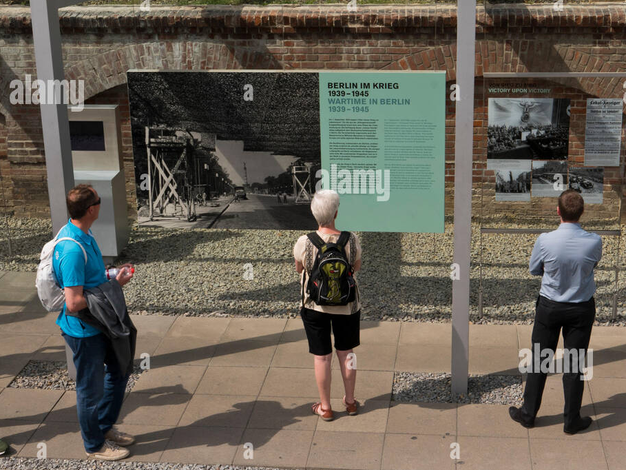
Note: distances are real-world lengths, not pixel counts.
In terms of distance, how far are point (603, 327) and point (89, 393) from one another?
4430 mm

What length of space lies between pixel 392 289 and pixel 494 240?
5.64ft

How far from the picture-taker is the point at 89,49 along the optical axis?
989 cm

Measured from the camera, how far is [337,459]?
536 centimetres

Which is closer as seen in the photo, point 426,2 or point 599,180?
point 599,180

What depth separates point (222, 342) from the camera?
7.13m

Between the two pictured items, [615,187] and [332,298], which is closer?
[332,298]

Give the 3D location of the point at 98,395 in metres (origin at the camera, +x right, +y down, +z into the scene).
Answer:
(-1.36, 1.02, 5.28)

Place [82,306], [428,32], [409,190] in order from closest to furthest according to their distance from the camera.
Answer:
[82,306]
[409,190]
[428,32]

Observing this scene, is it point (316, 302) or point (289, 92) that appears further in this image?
point (289, 92)

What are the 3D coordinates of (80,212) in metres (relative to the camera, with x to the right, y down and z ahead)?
(-1.38, -0.13, 4.94)

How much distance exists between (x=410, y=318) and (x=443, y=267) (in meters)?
1.22

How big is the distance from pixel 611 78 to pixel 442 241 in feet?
10.1

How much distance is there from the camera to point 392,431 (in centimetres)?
565

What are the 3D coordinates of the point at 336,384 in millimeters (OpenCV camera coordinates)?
(183, 1152, 6341)

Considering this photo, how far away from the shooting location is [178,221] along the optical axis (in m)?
7.67

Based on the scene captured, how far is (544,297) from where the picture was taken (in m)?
5.27

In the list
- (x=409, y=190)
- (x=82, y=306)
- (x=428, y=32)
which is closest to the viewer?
(x=82, y=306)

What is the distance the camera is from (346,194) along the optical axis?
6.64 metres

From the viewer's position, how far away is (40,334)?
24.3 feet

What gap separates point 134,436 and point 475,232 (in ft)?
12.2

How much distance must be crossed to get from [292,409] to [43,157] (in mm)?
5777

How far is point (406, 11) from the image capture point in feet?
30.1
